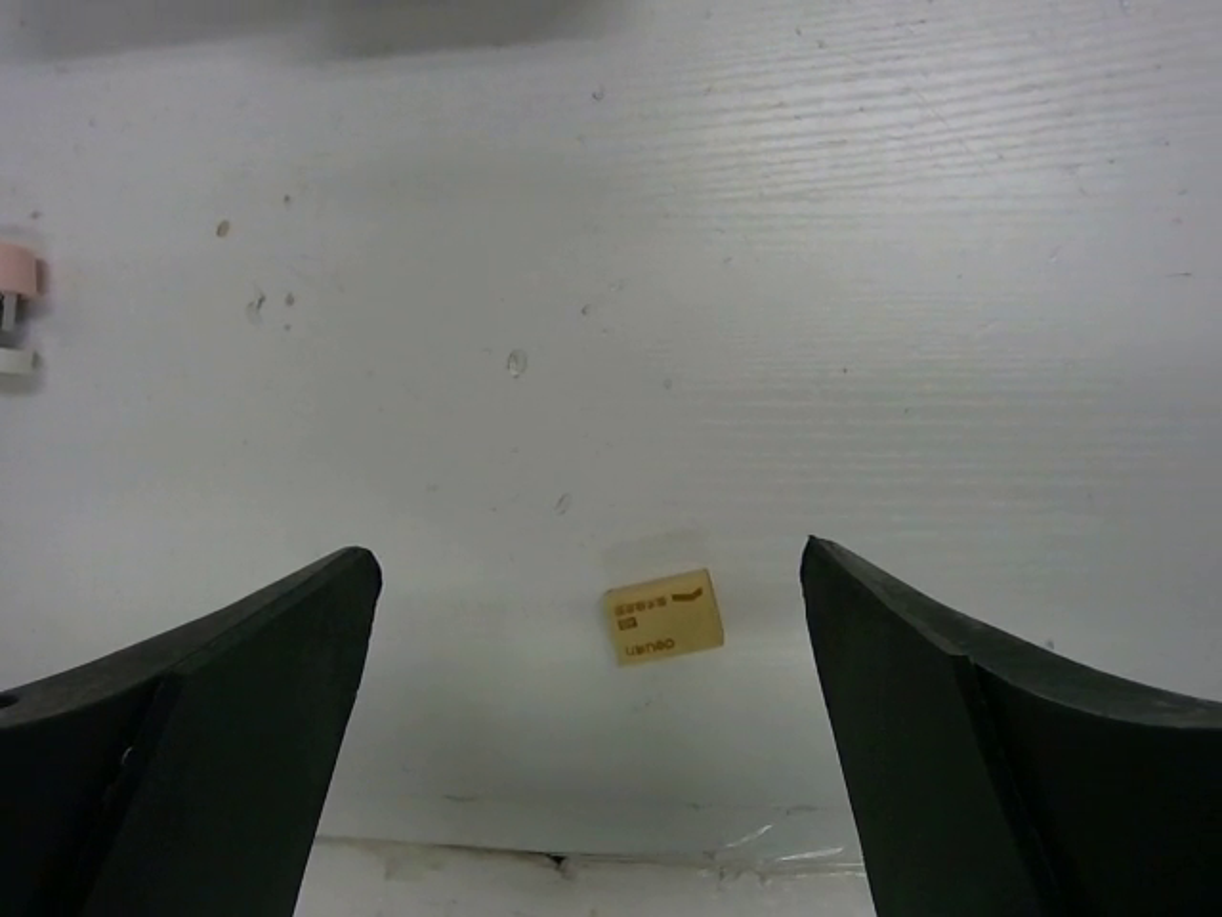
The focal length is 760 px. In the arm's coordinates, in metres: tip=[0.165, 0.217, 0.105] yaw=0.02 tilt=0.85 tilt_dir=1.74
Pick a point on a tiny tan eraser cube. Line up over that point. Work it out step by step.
Tiny tan eraser cube: at (665, 616)
Spot straight below the gripper: (644, 516)
Gap right in the picture ≈ 0.007 m
Gap up in the picture ≈ -0.028 m
Picture right, in the arm's axes = (cos(yaw), sin(yaw)) = (cos(0.02), sin(0.02)) = (1.000, 0.020)
Picture up, in the arm's axes = (-sin(yaw), cos(yaw)) = (-0.020, 1.000)
Move = gap right × picture right + gap up × picture up = 0.007 × (1.000, 0.020) + (-0.028) × (-0.020, 1.000) = (0.008, -0.028) m
Goal = tip + move = (0.165, 0.217) + (0.008, -0.028) = (0.173, 0.189) m
Distance to move = √(0.008² + (-0.028)²) = 0.029 m
Lined up before the move (within 0.02 m)? 0.029 ≥ 0.02, so no
